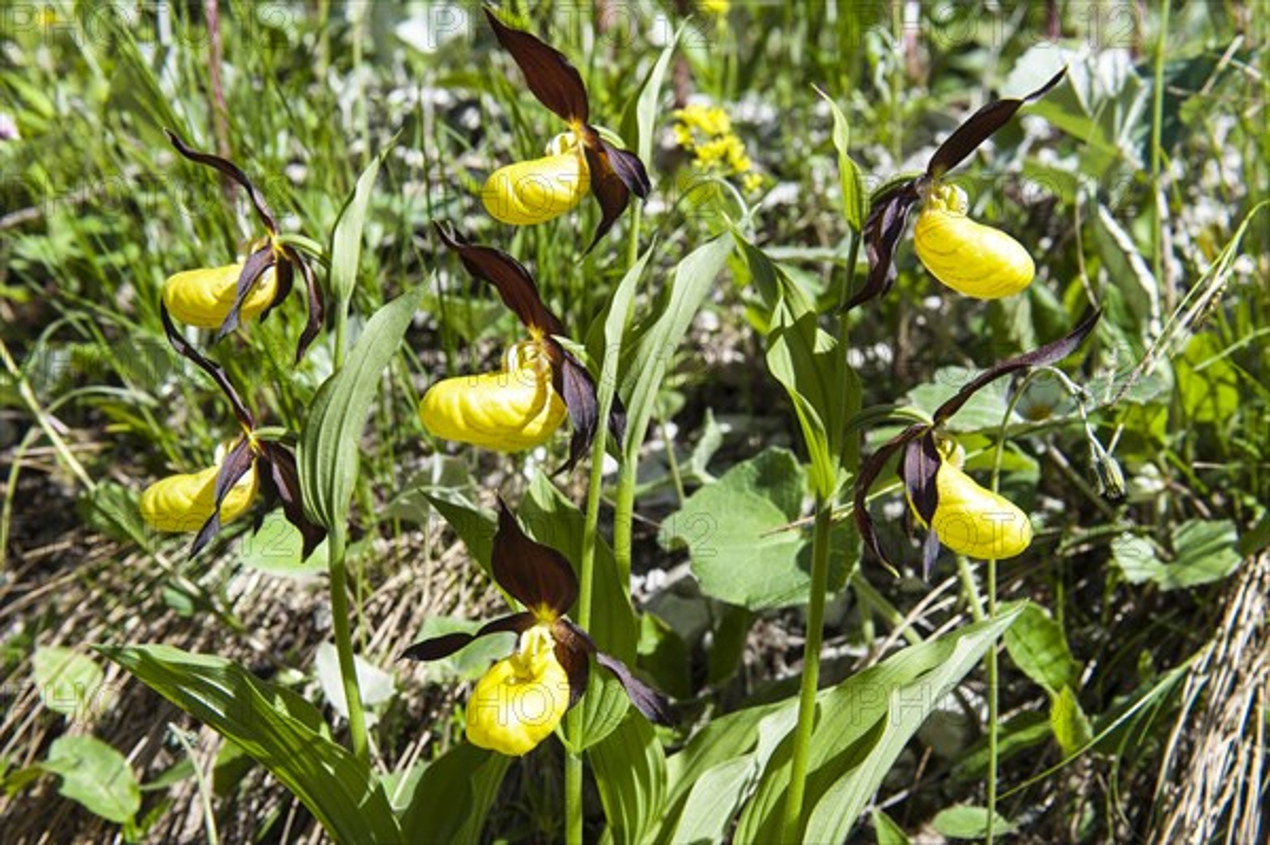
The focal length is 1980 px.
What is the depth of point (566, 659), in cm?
52.4
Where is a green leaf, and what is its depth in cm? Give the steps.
Position in the image: (604, 598)
Edge pixels: (545, 475), (621, 721)
Size in the image = sqrt((621 - 545)**2 + (721 - 475)**2) = 257 px
Actual size ~ 7.3 cm
Depth = focal length * actual size / size in the image = 1980 * 7.3 / 257 = 56.2 cm
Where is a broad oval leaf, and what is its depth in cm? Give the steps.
Position in the image: (348, 414)
Edge pixels: (310, 517), (409, 291)
Size in the image = sqrt((409 - 310)**2 + (517 - 291)**2) = 247 px
Actual size ~ 6.7 cm
Depth = focal length * actual size / size in the image = 1980 * 6.7 / 247 = 53.7 cm
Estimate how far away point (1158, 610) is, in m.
0.691
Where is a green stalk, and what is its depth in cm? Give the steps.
Position in the image: (341, 591)
Edge pixels: (337, 303), (358, 757)
Size in the image = sqrt((358 - 337)**2 + (757 - 303)**2) = 454 px
Actual size ~ 12.5 cm
Depth = focal length * actual size / size in the image = 1980 * 12.5 / 454 = 54.5 cm
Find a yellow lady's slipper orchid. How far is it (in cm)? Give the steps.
Position in the image: (538, 651)
Edge pixels: (500, 498), (547, 735)
Size in the image = sqrt((547 - 500)**2 + (735 - 498)**2) = 242 px
Actual size ~ 6.3 cm
Depth = focal length * actual size / size in the image = 1980 * 6.3 / 242 = 51.5 cm
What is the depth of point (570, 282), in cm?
73.7
